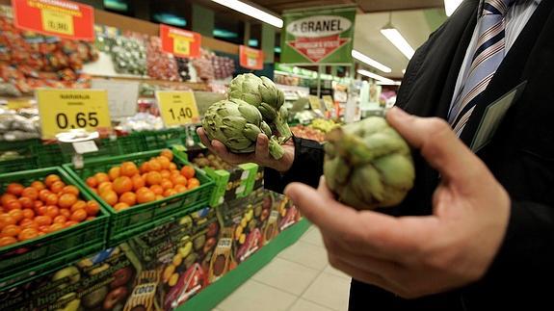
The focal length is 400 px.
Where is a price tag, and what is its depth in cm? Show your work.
Pixel: (72, 110)
Endpoints: (39, 112), (108, 110)
Size in the image = √((108 − 39)² + (112 − 110)²) = 69 px
Actual size ≈ 19.3 cm
Depth = focal length × actual size ÷ size in the image = 400 × 19.3 ÷ 69 = 111.9 cm
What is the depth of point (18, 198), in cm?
97.7
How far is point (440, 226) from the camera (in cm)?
39.5
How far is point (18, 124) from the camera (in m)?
1.087
